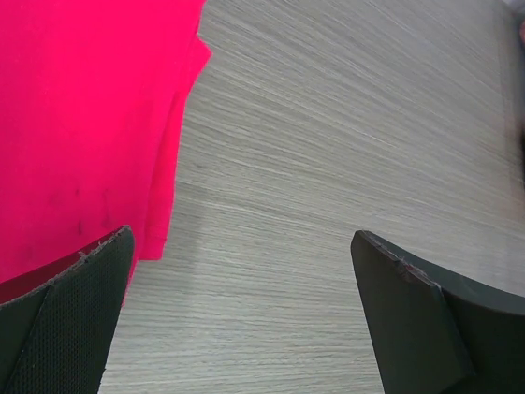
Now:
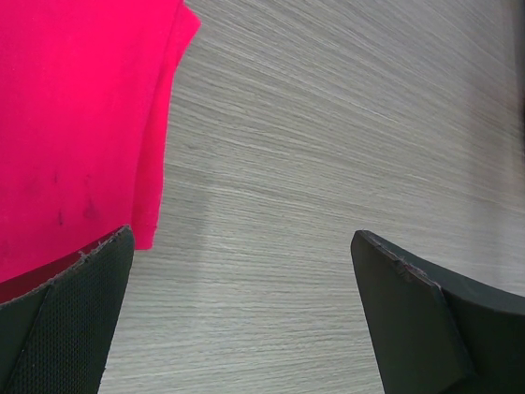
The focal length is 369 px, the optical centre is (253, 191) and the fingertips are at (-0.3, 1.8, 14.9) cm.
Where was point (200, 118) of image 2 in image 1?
[209, 140]
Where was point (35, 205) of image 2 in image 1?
[56, 215]
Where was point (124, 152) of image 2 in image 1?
[139, 169]
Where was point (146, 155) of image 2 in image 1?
[159, 172]
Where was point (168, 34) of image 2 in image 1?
[182, 63]
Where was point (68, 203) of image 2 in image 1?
[87, 214]
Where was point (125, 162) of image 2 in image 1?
[140, 178]
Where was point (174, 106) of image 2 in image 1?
[185, 128]
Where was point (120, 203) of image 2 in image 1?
[134, 215]
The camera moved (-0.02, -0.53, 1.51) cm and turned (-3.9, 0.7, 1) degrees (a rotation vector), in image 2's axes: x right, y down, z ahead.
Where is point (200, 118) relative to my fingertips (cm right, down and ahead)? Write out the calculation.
Match in image 1: (209, 140)
Lens distortion: small
Without the rotation = (209, 140) rotated by (3.9, -0.7, -1) degrees = (203, 115)
Shift in x = 203 - 200 = 3 px, too small to triangulate
Estimated depth ≈ 24.9 cm
Right of the camera = (x - centre x) * depth / focal length = (200 - 253) * 24.9 / 369 = -3.6 cm
Down from the camera = (y - centre y) * depth / focal length = (118 - 191) * 24.9 / 369 = -4.9 cm
Offset = (right, down, depth) - fingertips = (-3.6, -4.9, 24.9) - (-0.3, 1.8, 14.9) = (-3.3, -6.7, 10.0) cm
Would the fingertips close on that exact spot? no
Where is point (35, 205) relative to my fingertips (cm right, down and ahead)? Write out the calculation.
Match in image 1: (56, 215)
Lens distortion: small
Without the rotation = (56, 215) rotated by (3.9, -0.7, -1) degrees = (51, 193)
Shift in x = 51 - 35 = 16 px
Pixels from centre = 51 - 253 = -202 px
Depth = (focal length * move right - pixels from centre * move ahead) / shift = (369 * (-0.02) - (-202) * 1.51) / 16 = (-7.38 - (-305.02)) / 16 = 297.64 / 16 = 18.6 cm
Right of the camera ≈ -11.2 cm
Down from the camera ≈ 0.7 cm
Offset = (right, down, depth) - fingertips = (-11.2, 0.7, 18.6) - (-0.3, 1.8, 14.9) = (-10.9, -1.1, 3.7) cm
Would the fingertips close on that exact spot? no
